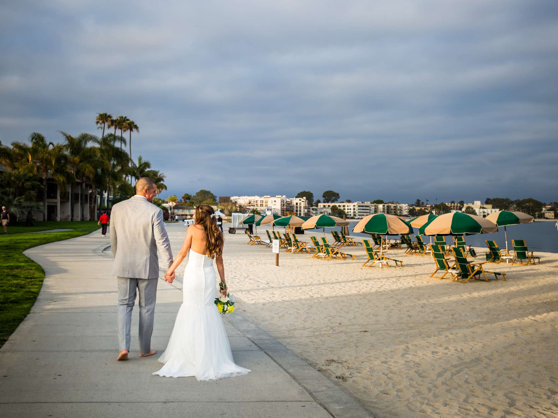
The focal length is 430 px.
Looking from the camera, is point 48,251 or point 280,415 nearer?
point 280,415

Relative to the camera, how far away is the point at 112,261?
48.3ft

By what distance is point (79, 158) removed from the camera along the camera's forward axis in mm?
56256

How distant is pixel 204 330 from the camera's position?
13.9ft

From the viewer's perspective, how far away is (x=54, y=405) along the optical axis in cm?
330

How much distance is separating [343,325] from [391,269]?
8.89m

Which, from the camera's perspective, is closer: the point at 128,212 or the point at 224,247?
the point at 128,212

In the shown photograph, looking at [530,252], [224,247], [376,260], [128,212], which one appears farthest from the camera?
[224,247]

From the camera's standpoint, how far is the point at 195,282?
4364 mm

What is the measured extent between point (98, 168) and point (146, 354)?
6005 cm

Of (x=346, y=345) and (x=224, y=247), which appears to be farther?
(x=224, y=247)

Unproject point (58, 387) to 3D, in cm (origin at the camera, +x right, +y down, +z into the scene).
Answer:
(-190, 154, 366)

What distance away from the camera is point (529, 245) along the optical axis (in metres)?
40.0

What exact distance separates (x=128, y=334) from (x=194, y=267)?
38.3 inches

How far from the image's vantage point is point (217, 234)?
441 centimetres

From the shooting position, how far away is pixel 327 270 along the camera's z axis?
15060 millimetres

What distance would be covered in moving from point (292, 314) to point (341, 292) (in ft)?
9.51

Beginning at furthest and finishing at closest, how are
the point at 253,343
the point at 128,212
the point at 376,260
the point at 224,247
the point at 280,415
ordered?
1. the point at 224,247
2. the point at 376,260
3. the point at 253,343
4. the point at 128,212
5. the point at 280,415

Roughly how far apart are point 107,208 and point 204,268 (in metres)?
64.7

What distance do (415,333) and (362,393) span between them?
9.49ft

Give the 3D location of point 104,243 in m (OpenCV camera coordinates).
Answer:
(-8.85, 1.77, 21.52)

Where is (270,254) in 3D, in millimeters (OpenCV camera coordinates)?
(-433, 2272, 21358)

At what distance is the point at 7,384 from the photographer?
369cm
